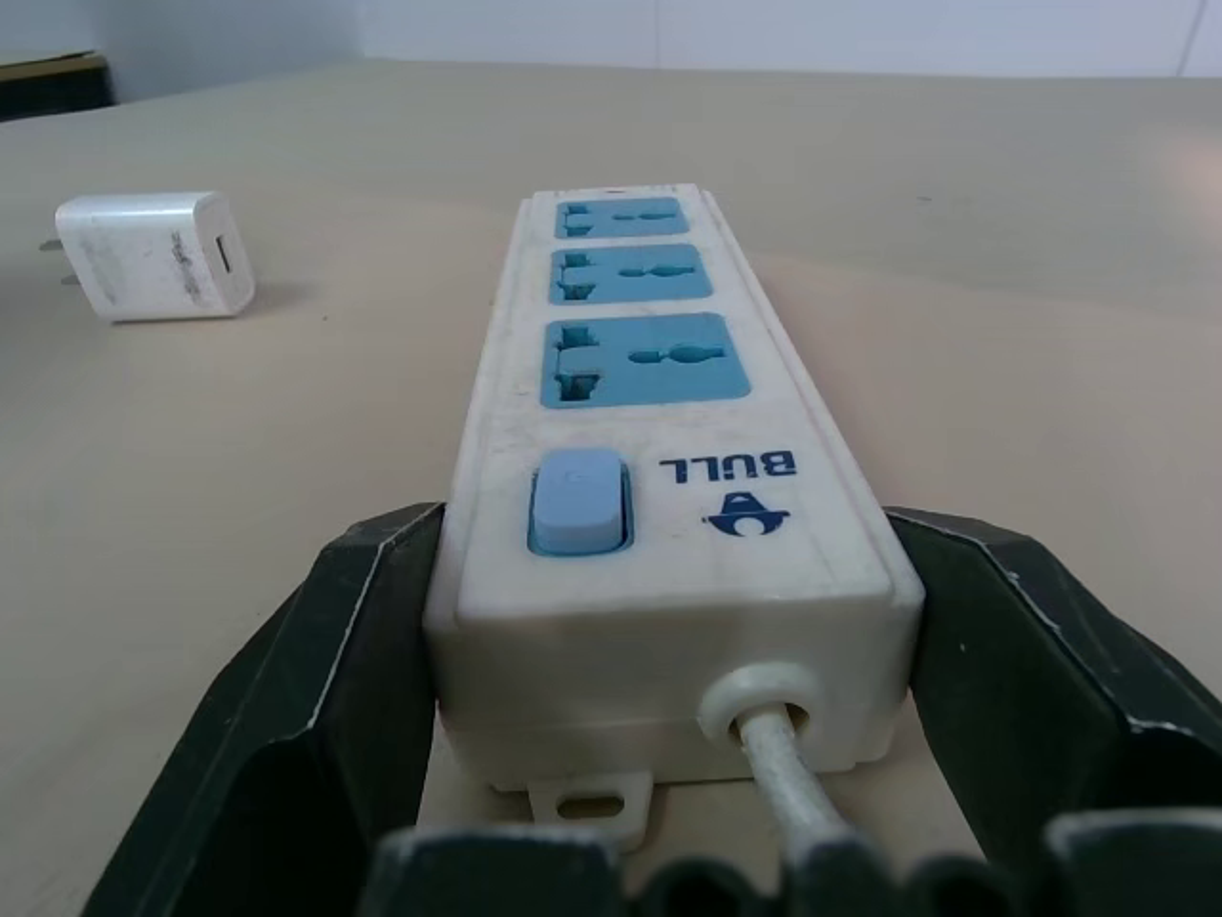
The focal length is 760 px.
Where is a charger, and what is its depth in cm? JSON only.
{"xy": [155, 255], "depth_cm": 22.5}
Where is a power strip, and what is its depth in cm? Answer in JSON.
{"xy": [640, 365], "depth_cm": 12.4}
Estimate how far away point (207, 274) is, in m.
0.23
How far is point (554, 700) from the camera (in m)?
0.09
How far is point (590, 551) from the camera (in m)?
0.09
